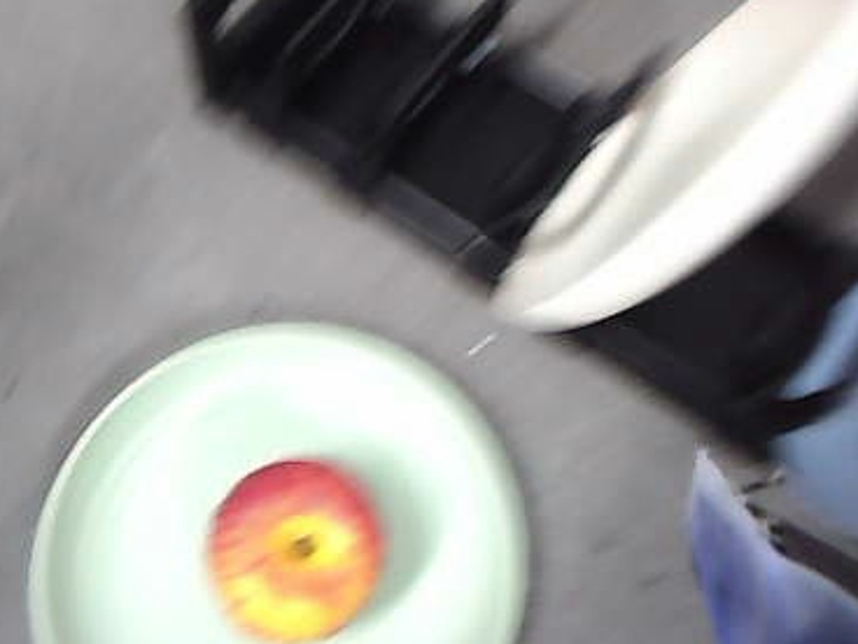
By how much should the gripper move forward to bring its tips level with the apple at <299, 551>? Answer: about 0.220 m
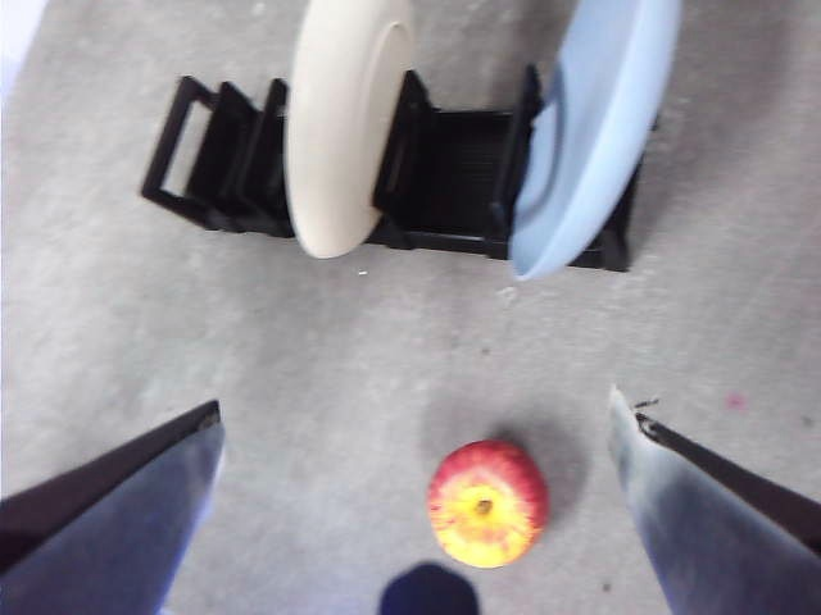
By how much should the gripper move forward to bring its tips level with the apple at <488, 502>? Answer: about 0.149 m
